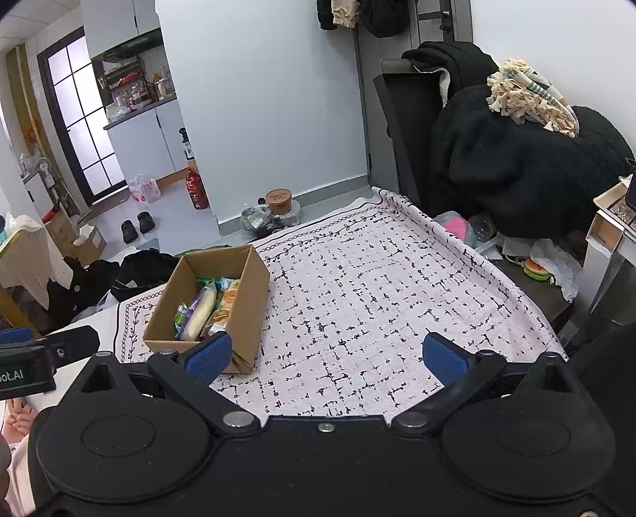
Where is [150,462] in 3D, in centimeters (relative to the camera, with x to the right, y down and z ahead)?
(-3.2, 3.6, 3.7)

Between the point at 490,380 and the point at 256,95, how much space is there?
1.51m

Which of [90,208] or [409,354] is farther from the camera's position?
[90,208]

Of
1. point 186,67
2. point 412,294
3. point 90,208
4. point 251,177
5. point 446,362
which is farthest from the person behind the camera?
point 90,208

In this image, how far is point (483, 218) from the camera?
565 millimetres

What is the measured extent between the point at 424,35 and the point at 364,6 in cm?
27.6

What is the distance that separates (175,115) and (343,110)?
156.1cm

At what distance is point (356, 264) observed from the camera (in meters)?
0.55

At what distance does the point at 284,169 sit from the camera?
1551 millimetres

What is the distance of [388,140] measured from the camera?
1407 millimetres

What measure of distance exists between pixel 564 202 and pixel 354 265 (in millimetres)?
407

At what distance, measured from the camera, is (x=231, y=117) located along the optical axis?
1281 mm

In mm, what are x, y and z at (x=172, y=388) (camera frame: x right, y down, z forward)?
(-40, 33, 65)

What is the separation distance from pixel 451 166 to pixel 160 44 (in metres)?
2.95

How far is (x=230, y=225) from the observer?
157.5 centimetres

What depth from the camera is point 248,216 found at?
1433mm

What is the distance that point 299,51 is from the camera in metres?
1.19

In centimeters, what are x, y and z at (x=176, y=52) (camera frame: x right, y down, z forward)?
(-68.9, -95.8, 97.7)

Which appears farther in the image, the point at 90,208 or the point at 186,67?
the point at 90,208

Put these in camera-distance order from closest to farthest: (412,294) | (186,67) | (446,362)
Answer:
(446,362) → (412,294) → (186,67)

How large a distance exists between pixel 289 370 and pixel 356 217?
1.244 ft

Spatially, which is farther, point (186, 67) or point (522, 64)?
point (186, 67)

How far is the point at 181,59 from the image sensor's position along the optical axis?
3.316ft
